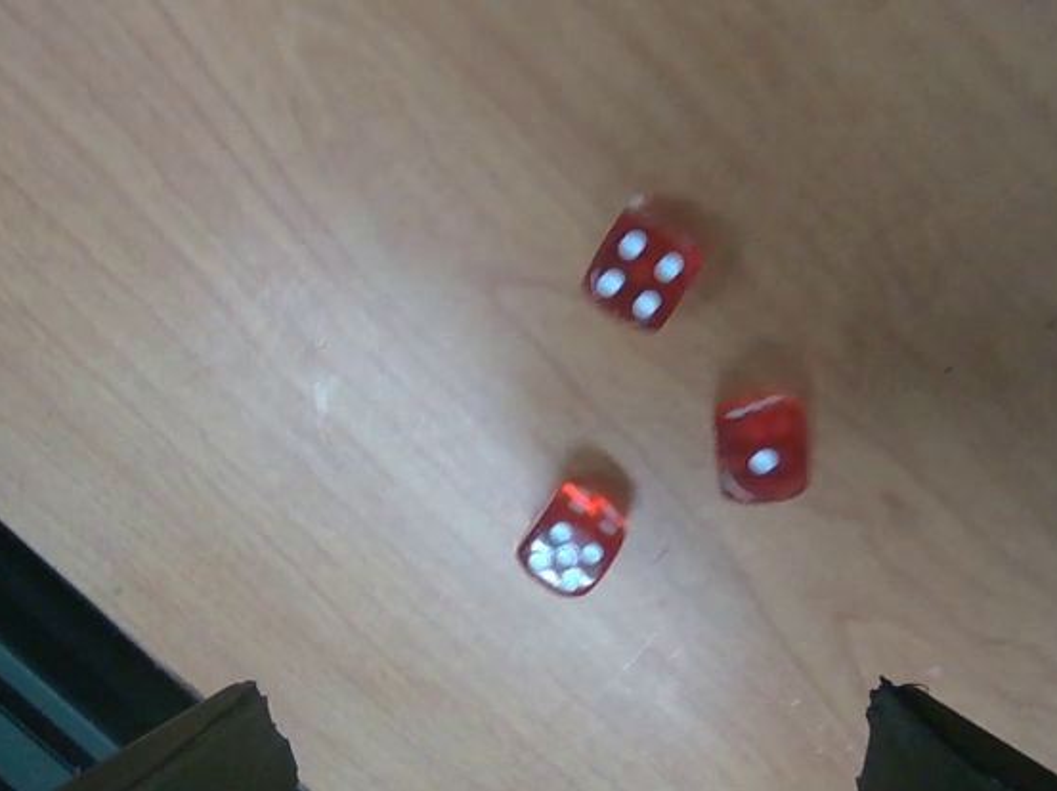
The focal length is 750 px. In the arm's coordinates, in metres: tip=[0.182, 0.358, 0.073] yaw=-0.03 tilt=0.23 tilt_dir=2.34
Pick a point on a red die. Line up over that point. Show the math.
Red die: at (572, 543)
Spot straight below the gripper: (613, 570)
Gap right in the image ≈ -0.008 m
Gap up in the image ≈ 0.005 m
Image right, in the arm's axes = (cos(yaw), sin(yaw)) = (cos(-0.03), sin(-0.03)) = (1.000, -0.030)
Image up, in the arm's axes = (-sin(yaw), cos(yaw)) = (0.030, 1.000)
Move = gap right × image right + gap up × image up = -0.008 × (1.000, -0.030) + 0.005 × (0.030, 1.000) = (-0.008, 0.005) m
Goal = tip + move = (0.182, 0.358) + (-0.008, 0.005) = (0.174, 0.363) m
Length of the move = √((-0.008)² + 0.005²) = 0.009 m
Already lined up (within 0.02 m)? 0.009 < 0.02, so yes
